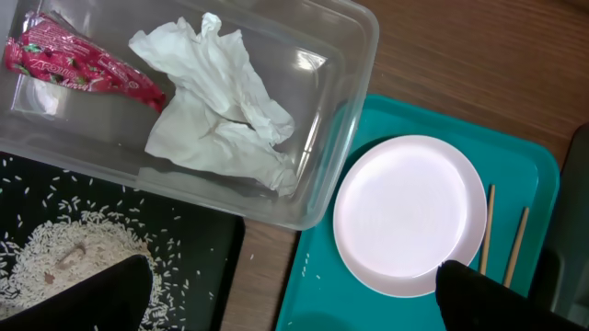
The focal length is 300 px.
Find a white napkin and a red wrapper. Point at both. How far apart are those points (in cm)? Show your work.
White napkin: pixel (216, 101), depth ≈ 28.0 cm
Red wrapper: pixel (75, 63), depth ≈ 27.7 cm
Gap in the image plane ≈ 13.8 cm
Depth gap = 28.0 − 27.7 = 0.3 cm
Straight-line distance = √(gap in the image plane² + depth gap²) = √(13.8² + 0.3²) = 13.8 cm
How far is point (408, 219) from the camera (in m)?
0.357
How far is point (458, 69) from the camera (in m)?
0.362
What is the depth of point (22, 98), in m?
0.290
